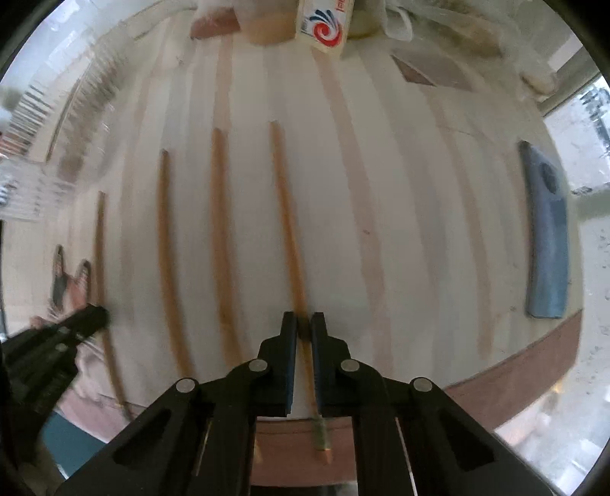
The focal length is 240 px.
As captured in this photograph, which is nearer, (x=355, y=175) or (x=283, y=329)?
(x=283, y=329)

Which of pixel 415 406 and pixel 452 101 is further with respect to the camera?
pixel 452 101

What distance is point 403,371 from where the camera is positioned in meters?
0.115

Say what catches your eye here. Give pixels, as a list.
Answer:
- blue phone (545,237)

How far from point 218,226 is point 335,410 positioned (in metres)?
0.110

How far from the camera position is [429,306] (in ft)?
0.382

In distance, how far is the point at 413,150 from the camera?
0.404 ft

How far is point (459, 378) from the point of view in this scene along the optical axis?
0.111 metres

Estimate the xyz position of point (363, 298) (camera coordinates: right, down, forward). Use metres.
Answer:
(0.031, 0.020, 0.119)

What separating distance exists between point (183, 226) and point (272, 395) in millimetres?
110

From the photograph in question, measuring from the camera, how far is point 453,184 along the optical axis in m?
0.120

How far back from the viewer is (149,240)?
13.0 centimetres

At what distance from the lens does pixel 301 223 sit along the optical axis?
0.124 m

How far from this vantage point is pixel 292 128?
0.129 metres

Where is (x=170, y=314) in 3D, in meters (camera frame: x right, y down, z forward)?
(-0.083, 0.033, 0.126)

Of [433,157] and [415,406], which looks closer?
[415,406]

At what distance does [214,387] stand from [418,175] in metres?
0.147

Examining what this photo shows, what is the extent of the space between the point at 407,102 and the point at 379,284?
0.128 meters
